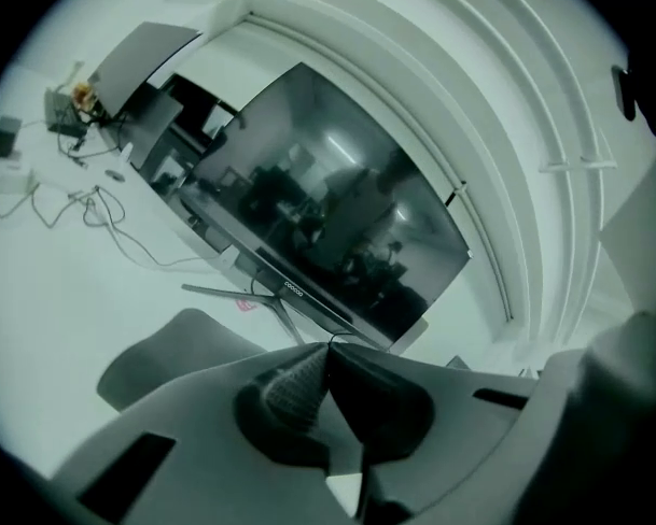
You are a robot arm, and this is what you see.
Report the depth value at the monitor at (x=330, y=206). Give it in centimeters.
Maybe 29.9 cm.
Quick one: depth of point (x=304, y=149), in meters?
About 0.265 m from the camera.
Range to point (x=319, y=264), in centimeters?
Point (x=319, y=264) sits about 32.3 cm away.
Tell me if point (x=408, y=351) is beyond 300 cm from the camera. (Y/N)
N
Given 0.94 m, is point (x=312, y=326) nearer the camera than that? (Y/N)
Y
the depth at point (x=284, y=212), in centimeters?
Approximately 29.0 cm.
